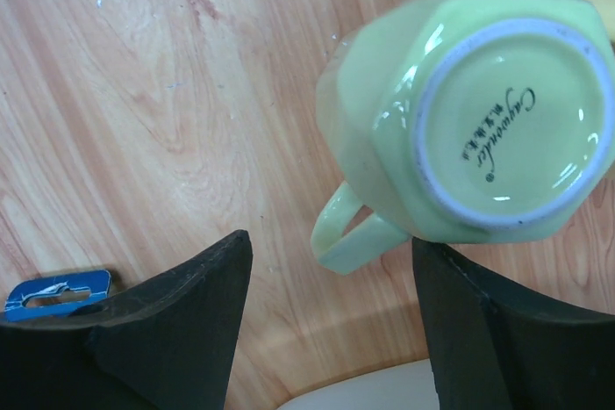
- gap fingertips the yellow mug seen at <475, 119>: 3 inches
